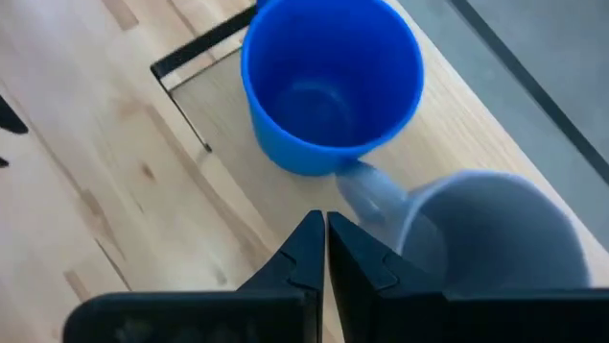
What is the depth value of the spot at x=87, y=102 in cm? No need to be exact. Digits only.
36
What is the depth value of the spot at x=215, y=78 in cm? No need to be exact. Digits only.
23
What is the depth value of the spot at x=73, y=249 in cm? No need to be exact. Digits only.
33
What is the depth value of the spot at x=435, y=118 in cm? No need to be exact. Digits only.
25
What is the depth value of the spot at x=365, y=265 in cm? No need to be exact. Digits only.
7
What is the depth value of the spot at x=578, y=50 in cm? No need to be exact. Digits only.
158
